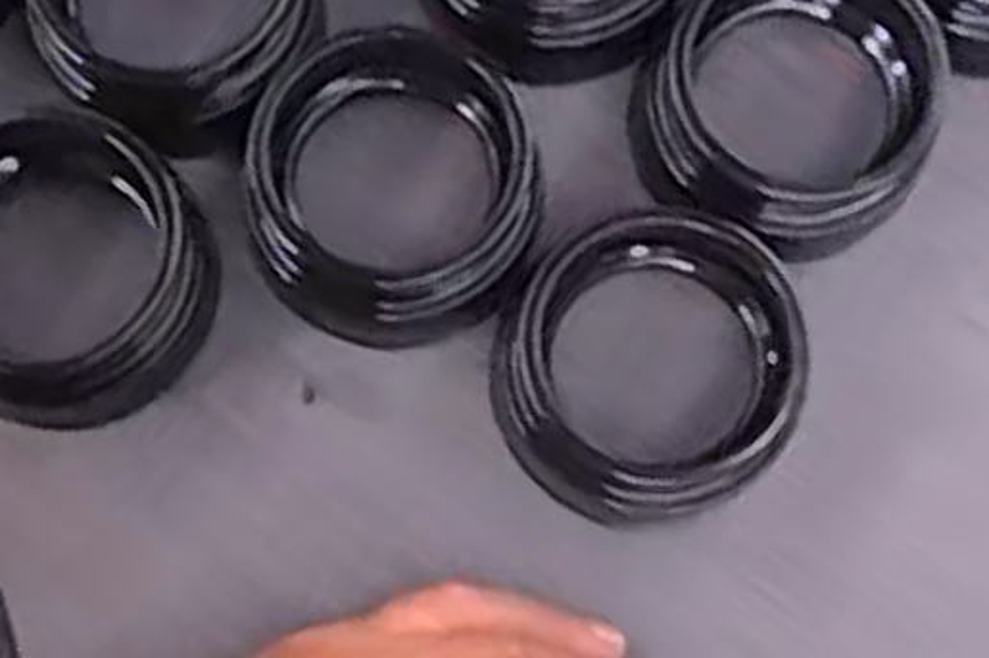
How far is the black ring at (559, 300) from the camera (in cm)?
32.5
